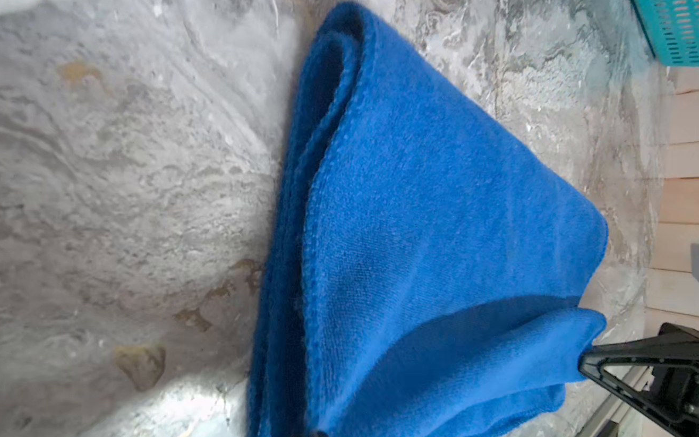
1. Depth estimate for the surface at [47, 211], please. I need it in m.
around 0.081 m
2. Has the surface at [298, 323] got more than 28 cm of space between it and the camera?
no
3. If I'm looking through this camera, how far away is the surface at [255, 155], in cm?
around 12.0 cm
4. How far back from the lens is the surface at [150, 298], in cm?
around 9.8 cm
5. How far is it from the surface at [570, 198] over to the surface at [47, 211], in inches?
around 12.2 in
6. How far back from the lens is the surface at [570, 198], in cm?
around 28.4 cm
